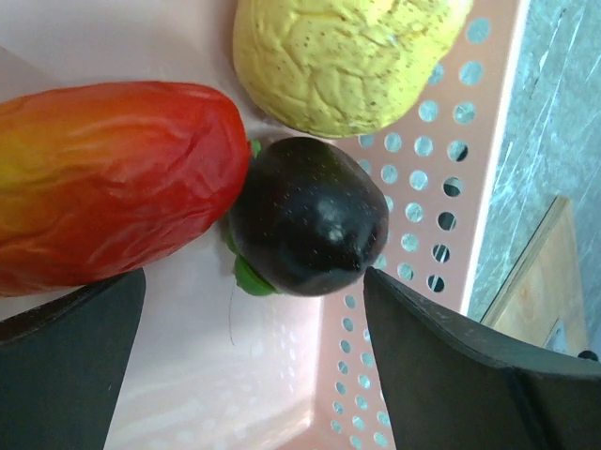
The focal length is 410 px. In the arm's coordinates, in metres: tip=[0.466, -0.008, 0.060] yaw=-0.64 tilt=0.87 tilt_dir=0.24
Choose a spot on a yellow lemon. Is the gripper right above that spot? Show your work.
Yellow lemon: at (342, 56)
Going straight down, the gripper lands at: (200, 247)
Error right in the picture ≈ 0.012 m
Error up in the picture ≈ 0.073 m
Picture right, in the arm's axes = (cos(yaw), sin(yaw)) = (cos(-0.64), sin(-0.64)) = (0.802, -0.597)
Picture up, in the arm's axes = (-sin(yaw), cos(yaw)) = (0.597, 0.802)
Move = error right * picture right + error up * picture up = 0.012 * (0.802, -0.597) + 0.073 * (0.597, 0.802) = (0.053, 0.051) m
Goal = tip + move = (0.466, -0.008) + (0.053, 0.051) = (0.519, 0.043) m
Distance to move = sqrt(0.053^2 + 0.051^2) = 0.074 m
Lined up (within 0.02 m)? 0.074 >= 0.02, so no
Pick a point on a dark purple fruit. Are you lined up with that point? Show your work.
Dark purple fruit: at (309, 216)
Going straight down, the gripper lands at: (200, 247)
Error right in the picture ≈ 0.015 m
Error up in the picture ≈ 0.022 m
Picture right, in the arm's axes = (cos(yaw), sin(yaw)) = (cos(-0.64), sin(-0.64)) = (0.802, -0.597)
Picture up, in the arm's axes = (-sin(yaw), cos(yaw)) = (0.597, 0.802)
Move = error right * picture right + error up * picture up = 0.015 * (0.802, -0.597) + 0.022 * (0.597, 0.802) = (0.025, 0.009) m
Goal = tip + move = (0.466, -0.008) + (0.025, 0.009) = (0.491, 0.001) m
Distance to move = sqrt(0.025^2 + 0.009^2) = 0.027 m
Lined up (within 0.02 m)? 0.027 >= 0.02, so no
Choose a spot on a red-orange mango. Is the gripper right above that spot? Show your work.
Red-orange mango: at (51, 178)
Going straight down, the gripper lands at: (200, 247)
Error right in the picture ≈ -0.064 m
Error up in the picture ≈ 0.041 m
Picture right, in the arm's axes = (cos(yaw), sin(yaw)) = (cos(-0.64), sin(-0.64)) = (0.802, -0.597)
Picture up, in the arm's axes = (-sin(yaw), cos(yaw)) = (0.597, 0.802)
Move = error right * picture right + error up * picture up = -0.064 * (0.802, -0.597) + 0.041 * (0.597, 0.802) = (-0.027, 0.071) m
Goal = tip + move = (0.466, -0.008) + (-0.027, 0.071) = (0.439, 0.063) m
Distance to move = sqrt((-0.027)^2 + 0.071^2) = 0.076 m
Lined up (within 0.02 m)? 0.076 >= 0.02, so no
